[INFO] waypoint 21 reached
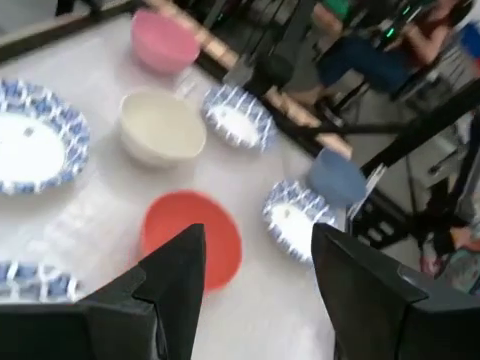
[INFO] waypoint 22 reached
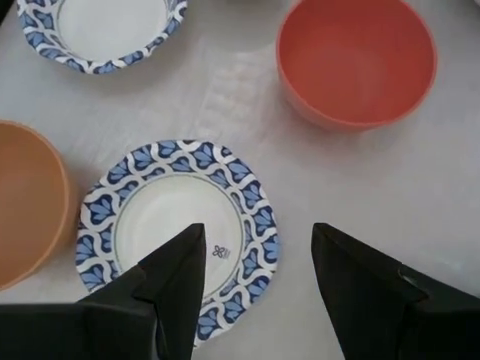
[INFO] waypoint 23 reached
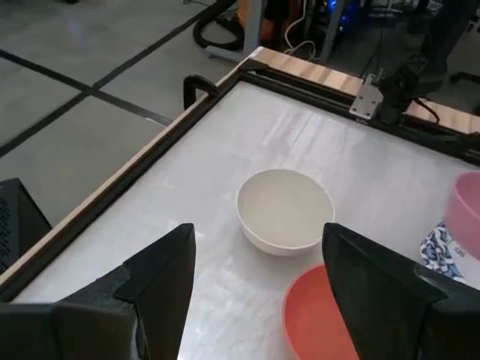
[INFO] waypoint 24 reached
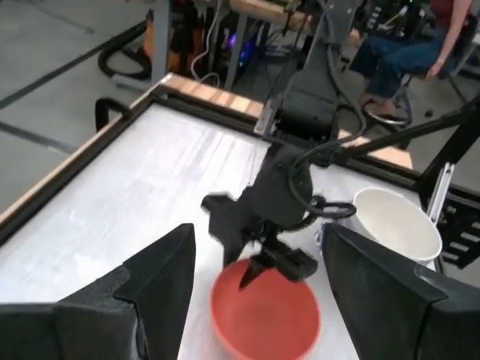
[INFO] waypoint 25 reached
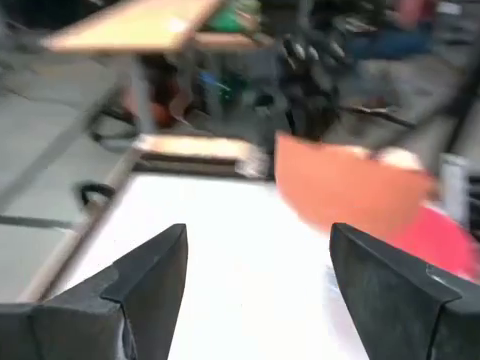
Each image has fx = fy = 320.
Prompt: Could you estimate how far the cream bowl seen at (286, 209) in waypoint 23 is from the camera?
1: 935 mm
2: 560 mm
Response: 2

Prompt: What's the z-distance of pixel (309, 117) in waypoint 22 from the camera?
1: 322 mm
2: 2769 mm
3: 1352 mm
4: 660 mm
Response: 1

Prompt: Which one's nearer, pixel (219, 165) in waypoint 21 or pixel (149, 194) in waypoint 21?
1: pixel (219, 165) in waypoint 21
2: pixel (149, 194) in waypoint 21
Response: 2

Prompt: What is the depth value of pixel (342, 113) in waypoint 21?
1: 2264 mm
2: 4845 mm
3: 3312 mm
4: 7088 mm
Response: 3

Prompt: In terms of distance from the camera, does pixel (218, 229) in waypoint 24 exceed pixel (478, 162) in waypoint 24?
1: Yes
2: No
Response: 2

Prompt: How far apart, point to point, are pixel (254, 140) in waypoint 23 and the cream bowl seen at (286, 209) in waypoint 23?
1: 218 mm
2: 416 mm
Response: 1

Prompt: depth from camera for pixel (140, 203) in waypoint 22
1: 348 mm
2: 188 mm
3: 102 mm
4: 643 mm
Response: 1

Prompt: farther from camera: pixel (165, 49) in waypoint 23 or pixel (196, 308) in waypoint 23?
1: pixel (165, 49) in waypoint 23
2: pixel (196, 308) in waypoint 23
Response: 1

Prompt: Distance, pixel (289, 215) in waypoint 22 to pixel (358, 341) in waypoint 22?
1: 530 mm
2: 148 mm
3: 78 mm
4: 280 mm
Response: 4

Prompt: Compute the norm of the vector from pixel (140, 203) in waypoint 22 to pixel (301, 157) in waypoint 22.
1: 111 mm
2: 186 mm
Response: 2

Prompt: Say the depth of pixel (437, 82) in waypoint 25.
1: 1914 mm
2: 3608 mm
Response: 2

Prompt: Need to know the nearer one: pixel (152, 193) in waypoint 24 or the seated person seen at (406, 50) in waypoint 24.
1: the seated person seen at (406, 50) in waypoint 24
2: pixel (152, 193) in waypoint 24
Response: 2

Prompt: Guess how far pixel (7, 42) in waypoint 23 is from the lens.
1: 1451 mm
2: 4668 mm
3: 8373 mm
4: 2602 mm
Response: 4

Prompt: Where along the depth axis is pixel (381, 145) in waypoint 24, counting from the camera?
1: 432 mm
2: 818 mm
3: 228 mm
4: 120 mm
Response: 2

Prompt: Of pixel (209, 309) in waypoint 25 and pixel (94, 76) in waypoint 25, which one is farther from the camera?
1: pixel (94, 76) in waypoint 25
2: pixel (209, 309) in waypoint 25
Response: 1

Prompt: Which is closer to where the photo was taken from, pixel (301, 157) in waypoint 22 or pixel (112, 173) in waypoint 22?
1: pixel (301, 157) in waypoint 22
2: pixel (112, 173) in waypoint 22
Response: 2

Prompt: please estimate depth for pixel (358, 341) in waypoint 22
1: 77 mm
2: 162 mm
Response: 1

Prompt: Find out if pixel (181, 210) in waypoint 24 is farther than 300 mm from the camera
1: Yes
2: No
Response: 1

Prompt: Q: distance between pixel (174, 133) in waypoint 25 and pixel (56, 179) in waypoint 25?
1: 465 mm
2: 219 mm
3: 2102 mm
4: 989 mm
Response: 4

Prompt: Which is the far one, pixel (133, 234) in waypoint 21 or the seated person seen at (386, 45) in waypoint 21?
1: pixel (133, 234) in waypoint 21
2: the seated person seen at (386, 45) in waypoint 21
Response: 2

